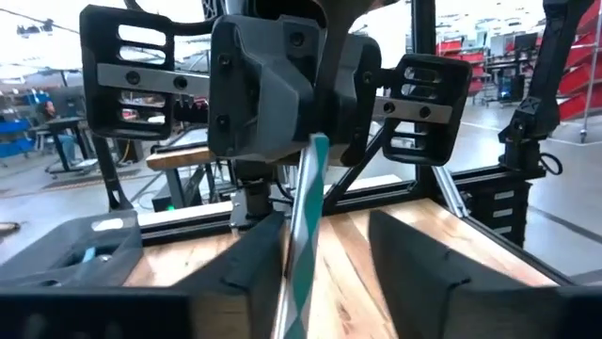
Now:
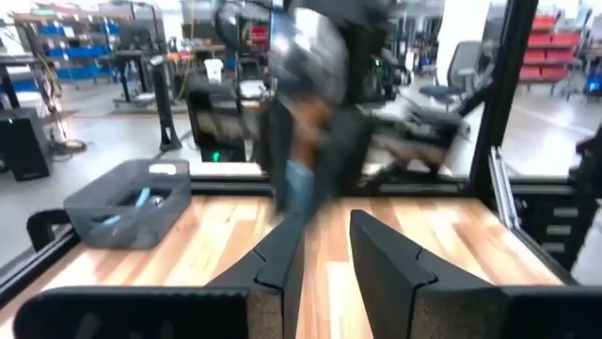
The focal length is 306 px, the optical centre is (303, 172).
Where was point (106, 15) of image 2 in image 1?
[34, 86]
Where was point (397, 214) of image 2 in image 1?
[356, 224]
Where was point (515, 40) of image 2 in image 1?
[426, 50]
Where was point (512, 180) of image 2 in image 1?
[453, 174]
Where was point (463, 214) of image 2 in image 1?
[418, 213]
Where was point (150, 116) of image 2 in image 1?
[95, 182]
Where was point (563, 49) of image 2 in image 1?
[474, 66]
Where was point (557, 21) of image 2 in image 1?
[462, 44]
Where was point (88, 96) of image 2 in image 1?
[20, 172]
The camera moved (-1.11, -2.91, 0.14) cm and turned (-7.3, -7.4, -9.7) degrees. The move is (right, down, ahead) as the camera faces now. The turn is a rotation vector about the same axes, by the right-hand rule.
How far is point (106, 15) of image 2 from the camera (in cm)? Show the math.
Match in image 1: (34, 86)
Lens distortion: small
Corrected for the turn = (34, 86) rotated by (7.3, 7.4, 9.7) degrees = (106, 13)
Shift in y = 13 - 15 = -2 px, too small to triangulate
Depth by eye ≈ 473.1 cm
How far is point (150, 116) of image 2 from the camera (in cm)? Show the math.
Match in image 1: (95, 182)
Lens distortion: small
Corrected for the turn = (95, 182) rotated by (7.3, 7.4, 9.7) degrees = (151, 114)
Shift in y = 114 - 116 = -2 px, too small to triangulate
Depth by eye ≈ 508.1 cm
